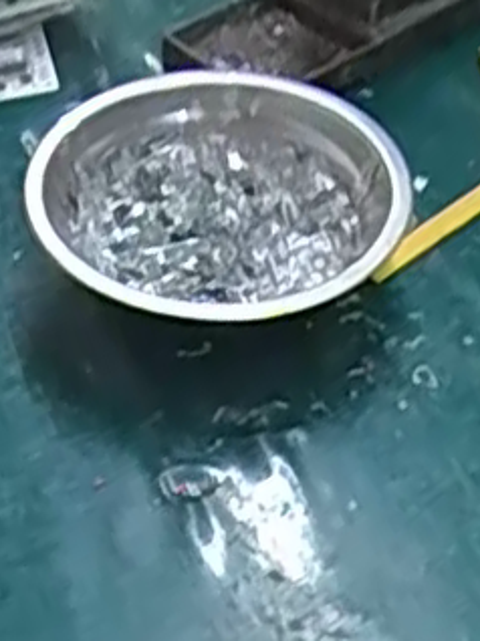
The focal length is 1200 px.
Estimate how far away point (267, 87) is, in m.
0.40
